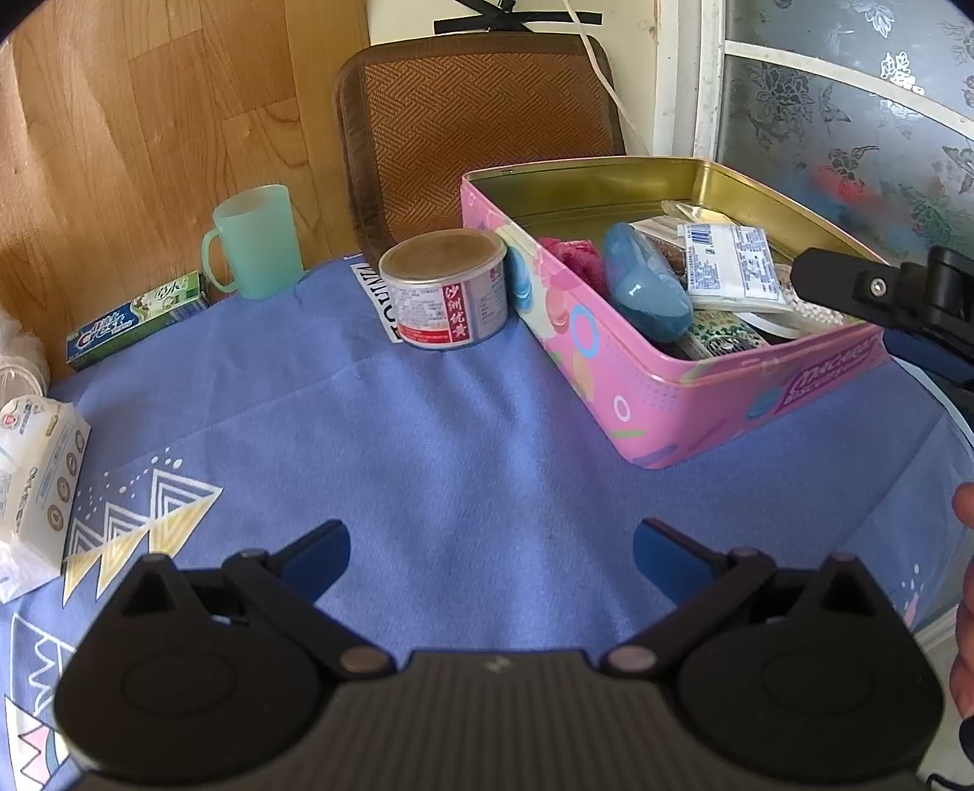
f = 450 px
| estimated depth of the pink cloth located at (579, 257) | 27 cm |
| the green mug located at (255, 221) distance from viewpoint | 35 cm |
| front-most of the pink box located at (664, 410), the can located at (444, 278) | the pink box |
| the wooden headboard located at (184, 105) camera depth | 30 cm |
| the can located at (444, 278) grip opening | 7 cm |
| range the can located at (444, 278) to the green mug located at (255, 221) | 23 cm |
